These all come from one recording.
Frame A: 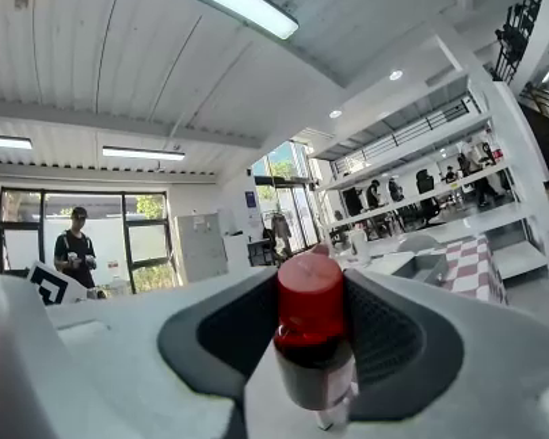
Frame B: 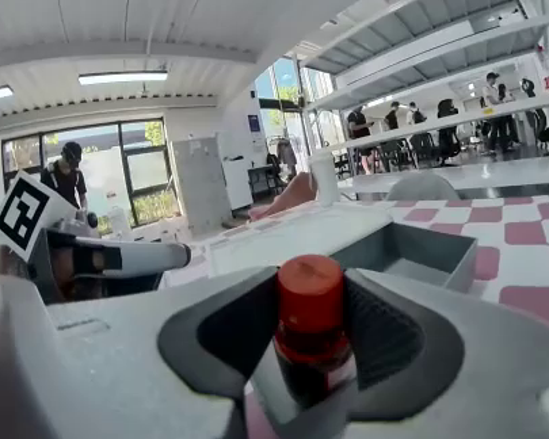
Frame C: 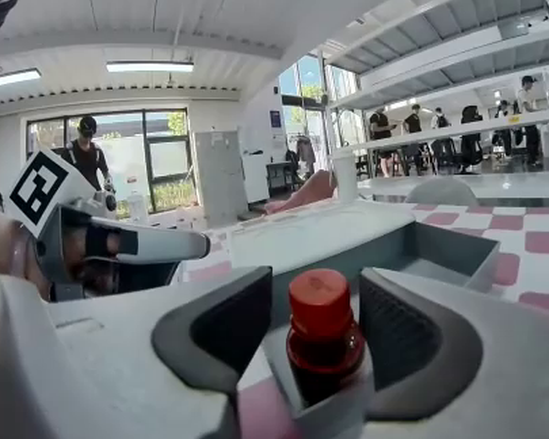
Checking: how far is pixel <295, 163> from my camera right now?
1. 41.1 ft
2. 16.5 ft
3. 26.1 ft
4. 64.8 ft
2.
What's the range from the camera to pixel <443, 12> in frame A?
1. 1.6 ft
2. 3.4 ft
2.
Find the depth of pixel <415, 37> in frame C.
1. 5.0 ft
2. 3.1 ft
2.
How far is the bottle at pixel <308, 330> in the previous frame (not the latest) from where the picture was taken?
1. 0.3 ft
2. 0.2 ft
1.
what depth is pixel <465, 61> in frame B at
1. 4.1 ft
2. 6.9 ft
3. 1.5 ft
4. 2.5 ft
4.
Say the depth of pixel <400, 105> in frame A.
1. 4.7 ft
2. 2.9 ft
1.
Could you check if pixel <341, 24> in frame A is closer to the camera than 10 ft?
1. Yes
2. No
1.
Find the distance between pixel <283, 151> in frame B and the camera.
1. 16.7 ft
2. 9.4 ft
1.
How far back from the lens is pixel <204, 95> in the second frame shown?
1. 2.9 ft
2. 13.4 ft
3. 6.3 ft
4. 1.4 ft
2.
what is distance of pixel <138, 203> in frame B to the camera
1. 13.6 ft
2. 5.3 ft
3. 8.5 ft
1.
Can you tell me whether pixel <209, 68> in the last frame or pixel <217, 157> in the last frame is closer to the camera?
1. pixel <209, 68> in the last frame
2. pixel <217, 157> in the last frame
1.
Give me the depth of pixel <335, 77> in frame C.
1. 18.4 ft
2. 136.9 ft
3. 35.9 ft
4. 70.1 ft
1.
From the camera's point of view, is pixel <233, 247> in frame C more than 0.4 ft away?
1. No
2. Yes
2.
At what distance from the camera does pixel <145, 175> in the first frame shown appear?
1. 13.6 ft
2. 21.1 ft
1.
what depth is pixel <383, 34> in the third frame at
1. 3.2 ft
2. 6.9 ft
1.
